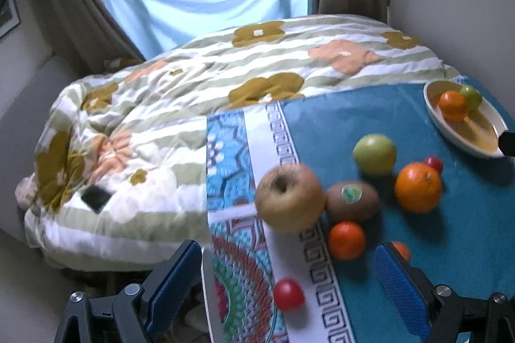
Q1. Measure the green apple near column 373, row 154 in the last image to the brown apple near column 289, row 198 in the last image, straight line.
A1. 11.7 centimetres

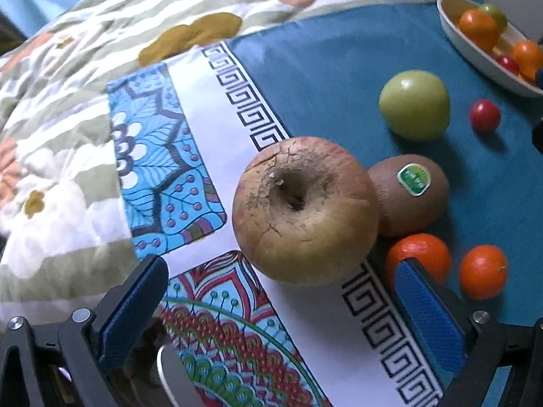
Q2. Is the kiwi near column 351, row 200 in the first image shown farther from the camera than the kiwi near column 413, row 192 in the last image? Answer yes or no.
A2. yes

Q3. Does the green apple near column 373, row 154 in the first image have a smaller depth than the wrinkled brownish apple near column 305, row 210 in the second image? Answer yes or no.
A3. no

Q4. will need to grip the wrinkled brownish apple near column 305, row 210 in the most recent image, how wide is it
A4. 6.7 centimetres

